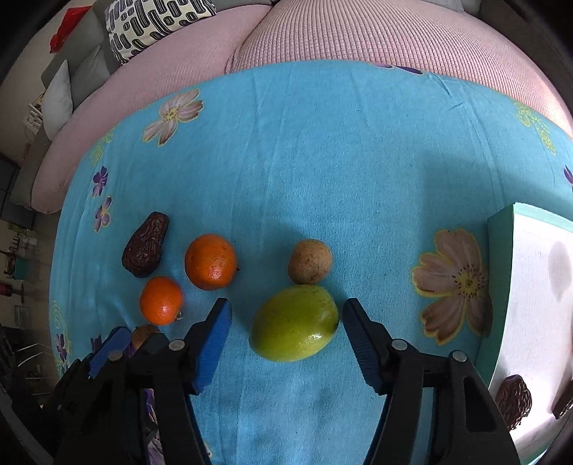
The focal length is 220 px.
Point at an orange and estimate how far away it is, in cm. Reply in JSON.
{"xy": [210, 257], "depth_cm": 12.3}
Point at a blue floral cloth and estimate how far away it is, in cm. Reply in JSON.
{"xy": [390, 165], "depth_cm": 12.9}
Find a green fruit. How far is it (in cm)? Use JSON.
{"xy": [295, 323], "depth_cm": 9.7}
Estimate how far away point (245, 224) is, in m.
0.146
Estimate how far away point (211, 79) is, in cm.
19.4
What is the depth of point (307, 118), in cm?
15.0
